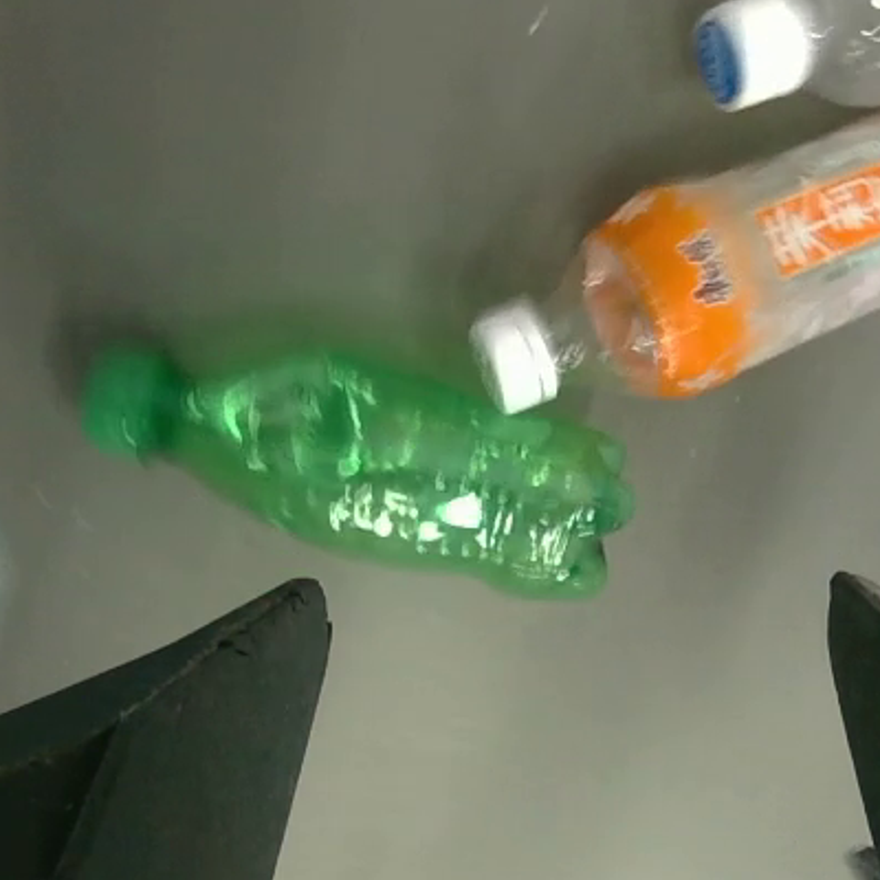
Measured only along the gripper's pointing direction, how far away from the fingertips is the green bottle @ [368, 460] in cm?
8.4

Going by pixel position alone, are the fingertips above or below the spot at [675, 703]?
above

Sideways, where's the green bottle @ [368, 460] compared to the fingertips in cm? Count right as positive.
-6.0

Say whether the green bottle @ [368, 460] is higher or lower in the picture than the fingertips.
higher

